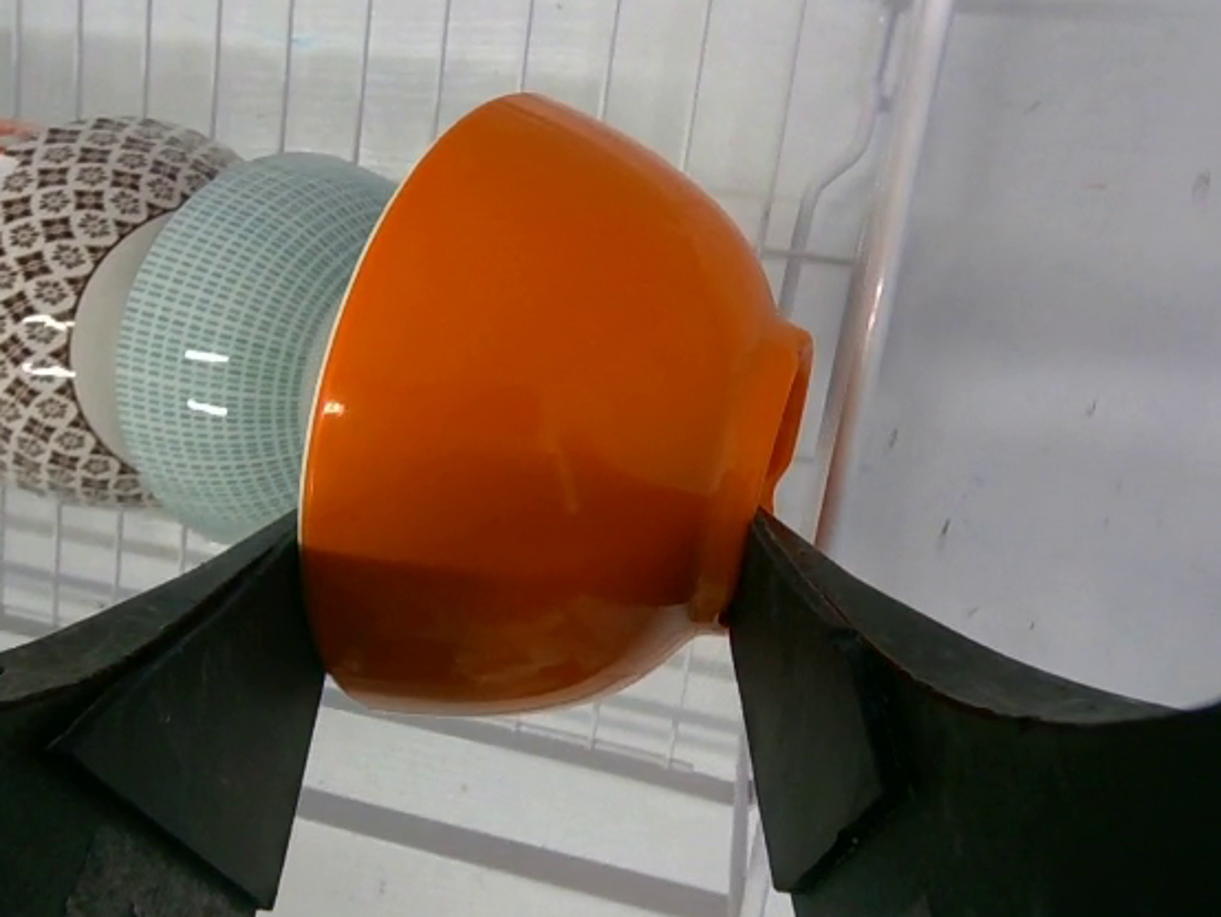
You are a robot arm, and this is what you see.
How wide is the orange bowl from the gripper's point of view? A rough figure will do.
6 cm or so.
How far does the orange bowl near column 556, row 413 sit from the dish rack near column 761, row 42? A rough figure will do.
approx 22 cm
